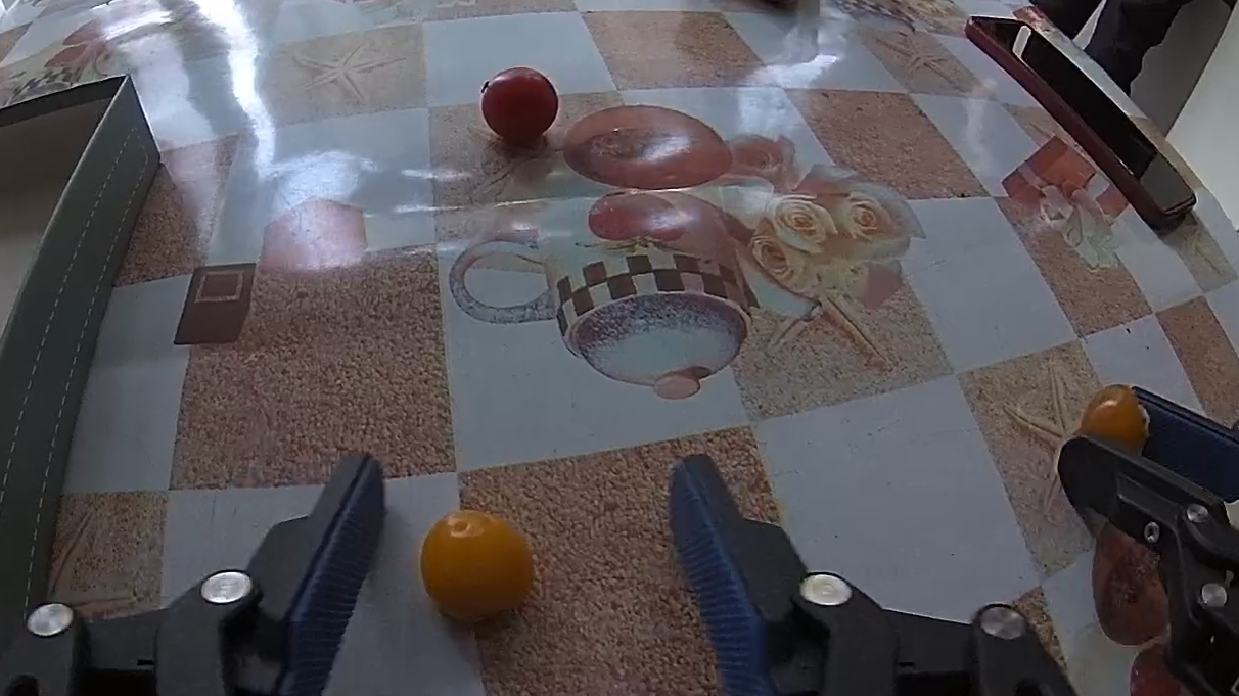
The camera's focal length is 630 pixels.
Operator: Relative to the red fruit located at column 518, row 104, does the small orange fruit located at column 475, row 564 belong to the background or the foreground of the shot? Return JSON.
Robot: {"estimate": "the foreground"}
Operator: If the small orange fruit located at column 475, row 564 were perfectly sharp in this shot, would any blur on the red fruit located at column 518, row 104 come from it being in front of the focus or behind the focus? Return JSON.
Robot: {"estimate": "behind the focus"}
